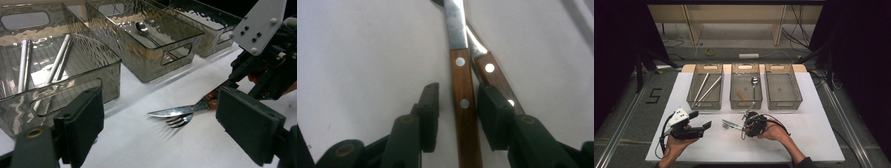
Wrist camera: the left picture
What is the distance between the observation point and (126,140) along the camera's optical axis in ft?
0.681

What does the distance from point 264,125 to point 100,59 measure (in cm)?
25.3

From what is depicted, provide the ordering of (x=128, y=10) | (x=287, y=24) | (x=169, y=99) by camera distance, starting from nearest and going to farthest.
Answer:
1. (x=287, y=24)
2. (x=169, y=99)
3. (x=128, y=10)

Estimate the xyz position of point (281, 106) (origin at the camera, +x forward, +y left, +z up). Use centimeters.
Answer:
(29.4, -26.1, -4.4)

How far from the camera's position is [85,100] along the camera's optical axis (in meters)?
0.078

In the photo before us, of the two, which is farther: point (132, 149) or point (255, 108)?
point (132, 149)

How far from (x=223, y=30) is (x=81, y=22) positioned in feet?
1.005

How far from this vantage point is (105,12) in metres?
0.427

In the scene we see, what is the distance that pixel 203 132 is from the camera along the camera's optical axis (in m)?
0.230

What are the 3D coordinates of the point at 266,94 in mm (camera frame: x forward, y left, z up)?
(209, -163, -15)

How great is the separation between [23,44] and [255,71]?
44.8 centimetres

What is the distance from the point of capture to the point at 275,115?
64mm

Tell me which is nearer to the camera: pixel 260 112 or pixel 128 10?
pixel 260 112

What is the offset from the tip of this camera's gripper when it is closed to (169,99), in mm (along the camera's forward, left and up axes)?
(157, -27, -20)

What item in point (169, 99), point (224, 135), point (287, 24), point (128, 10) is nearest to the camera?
point (287, 24)

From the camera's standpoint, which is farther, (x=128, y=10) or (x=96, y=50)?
(x=128, y=10)

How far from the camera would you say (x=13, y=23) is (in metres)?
0.316

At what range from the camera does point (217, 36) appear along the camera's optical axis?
1.150 feet

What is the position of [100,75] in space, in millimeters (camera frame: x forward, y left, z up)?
(199, 64, 12)

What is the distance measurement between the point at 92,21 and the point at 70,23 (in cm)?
5.2

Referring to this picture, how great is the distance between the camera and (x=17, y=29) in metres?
0.325

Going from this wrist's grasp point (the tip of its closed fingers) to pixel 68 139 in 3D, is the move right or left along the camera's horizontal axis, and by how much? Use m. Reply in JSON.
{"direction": "left", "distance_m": 0.043}

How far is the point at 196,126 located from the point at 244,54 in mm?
142

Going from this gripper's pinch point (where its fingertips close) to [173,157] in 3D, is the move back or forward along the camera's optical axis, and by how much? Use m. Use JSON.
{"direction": "forward", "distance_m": 0.085}

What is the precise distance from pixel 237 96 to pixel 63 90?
0.579ft

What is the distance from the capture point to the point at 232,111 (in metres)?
0.082

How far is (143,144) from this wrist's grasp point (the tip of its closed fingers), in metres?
0.120
